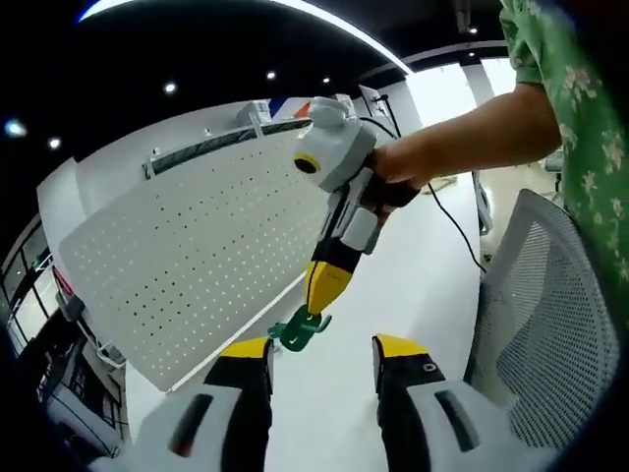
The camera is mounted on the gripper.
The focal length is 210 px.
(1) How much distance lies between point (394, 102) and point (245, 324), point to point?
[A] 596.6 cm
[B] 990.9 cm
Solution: A
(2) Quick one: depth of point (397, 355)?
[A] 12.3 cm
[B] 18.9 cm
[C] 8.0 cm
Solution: C
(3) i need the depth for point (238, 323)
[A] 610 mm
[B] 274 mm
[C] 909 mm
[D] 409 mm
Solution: D
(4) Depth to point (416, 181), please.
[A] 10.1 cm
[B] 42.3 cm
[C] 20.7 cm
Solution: C
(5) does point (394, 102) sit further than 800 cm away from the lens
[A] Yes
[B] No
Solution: B
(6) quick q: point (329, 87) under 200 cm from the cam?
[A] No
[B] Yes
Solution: A
